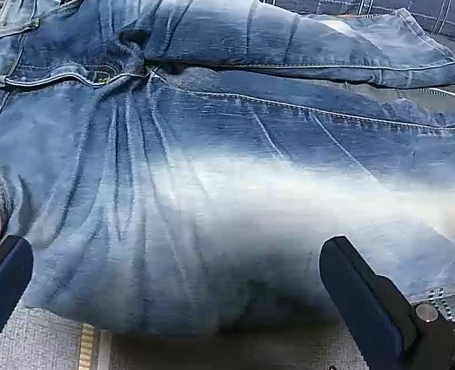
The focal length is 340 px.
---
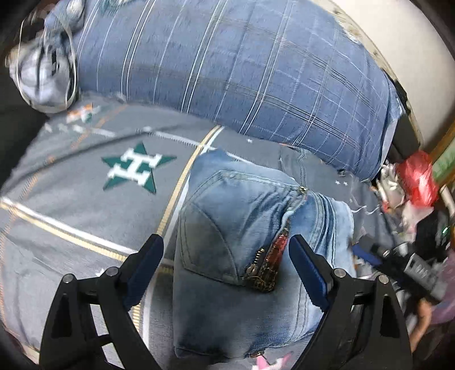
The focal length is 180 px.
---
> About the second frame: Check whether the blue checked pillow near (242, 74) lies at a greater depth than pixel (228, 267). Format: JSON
{"answer": true}
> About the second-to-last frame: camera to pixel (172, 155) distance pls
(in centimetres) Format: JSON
{"answer_cm": 25.0}
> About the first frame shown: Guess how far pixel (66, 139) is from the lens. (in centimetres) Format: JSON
{"answer_cm": 24.0}
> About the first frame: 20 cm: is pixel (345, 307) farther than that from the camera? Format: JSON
{"answer": false}
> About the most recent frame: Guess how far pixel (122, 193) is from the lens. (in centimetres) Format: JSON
{"answer_cm": 19.9}
